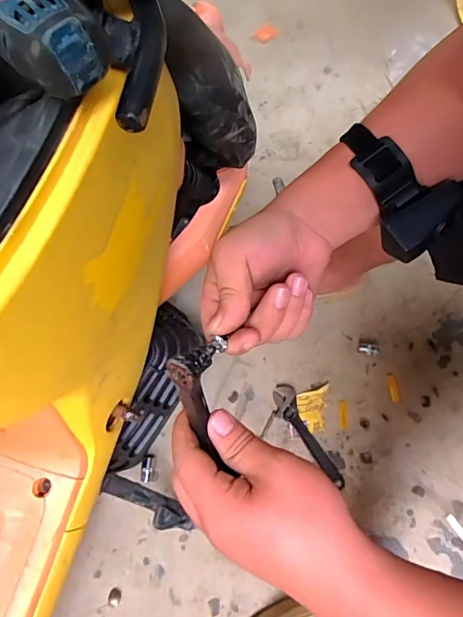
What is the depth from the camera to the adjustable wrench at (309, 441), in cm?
76.0
